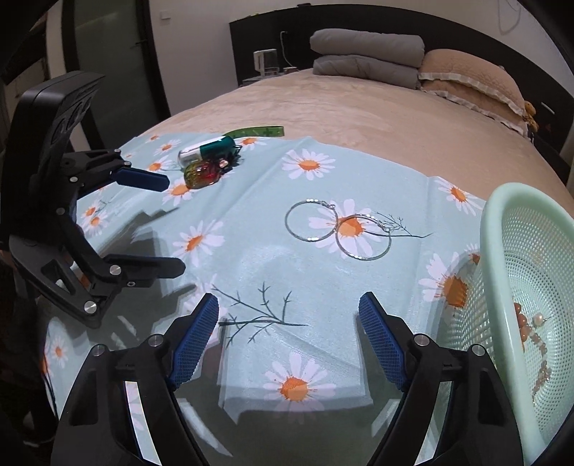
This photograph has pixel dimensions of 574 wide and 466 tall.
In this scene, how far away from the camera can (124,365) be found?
0.180 feet

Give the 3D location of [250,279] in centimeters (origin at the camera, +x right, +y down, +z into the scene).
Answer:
(-2.5, 2.9, 15.2)

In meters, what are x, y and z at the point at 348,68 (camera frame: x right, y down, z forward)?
(0.330, -0.904, 0.876)

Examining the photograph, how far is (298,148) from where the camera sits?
25.5 centimetres

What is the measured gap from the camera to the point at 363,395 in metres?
0.094

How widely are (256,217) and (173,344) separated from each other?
0.136 m

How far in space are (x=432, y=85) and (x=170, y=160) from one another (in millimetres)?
1245

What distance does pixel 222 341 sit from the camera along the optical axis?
4.83 inches

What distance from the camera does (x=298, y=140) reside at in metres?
0.274

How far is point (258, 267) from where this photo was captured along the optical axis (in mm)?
158

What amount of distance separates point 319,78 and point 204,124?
0.749 metres

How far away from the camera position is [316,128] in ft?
1.032

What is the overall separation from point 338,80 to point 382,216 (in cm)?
92.6

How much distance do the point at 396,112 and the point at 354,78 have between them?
0.747 metres

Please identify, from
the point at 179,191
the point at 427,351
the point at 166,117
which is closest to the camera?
the point at 427,351

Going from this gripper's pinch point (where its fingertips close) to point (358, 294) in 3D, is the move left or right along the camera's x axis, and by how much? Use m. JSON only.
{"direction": "right", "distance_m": 0.047}

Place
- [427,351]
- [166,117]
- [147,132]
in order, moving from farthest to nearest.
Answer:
1. [166,117]
2. [147,132]
3. [427,351]

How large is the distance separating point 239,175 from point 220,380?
20.9 centimetres

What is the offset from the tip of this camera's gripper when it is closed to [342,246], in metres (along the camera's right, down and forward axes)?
(0.042, -0.031, 0.034)

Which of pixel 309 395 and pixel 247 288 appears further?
pixel 247 288

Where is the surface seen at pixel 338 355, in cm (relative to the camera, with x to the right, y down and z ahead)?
(3.1, 6.8, 11.2)

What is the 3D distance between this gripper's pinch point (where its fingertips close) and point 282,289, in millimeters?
17

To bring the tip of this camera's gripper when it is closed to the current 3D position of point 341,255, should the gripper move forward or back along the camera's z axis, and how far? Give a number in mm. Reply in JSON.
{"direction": "forward", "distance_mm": 29}

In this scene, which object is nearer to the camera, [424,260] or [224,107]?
[424,260]

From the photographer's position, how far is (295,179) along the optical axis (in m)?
0.221

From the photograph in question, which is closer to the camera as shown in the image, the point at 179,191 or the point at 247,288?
the point at 247,288

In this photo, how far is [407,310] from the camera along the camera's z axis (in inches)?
4.89
